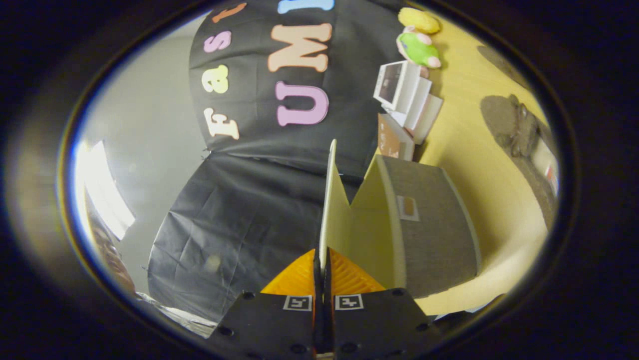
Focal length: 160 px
1. Can you measure the spot at (291, 232) to the spot at (318, 136) in millimetres? Answer in JSON.
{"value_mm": 644}
2. What's the depth of the spot at (318, 136) in this frame in millimetres? Answer in JSON.
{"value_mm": 929}
3. Say the depth of the spot at (291, 232). (in millimetres) Answer in JSON.
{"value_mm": 820}
4. Please tell me the depth of the spot at (294, 73) as seen from the camera. (in millimetres) Answer in JSON.
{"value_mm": 619}
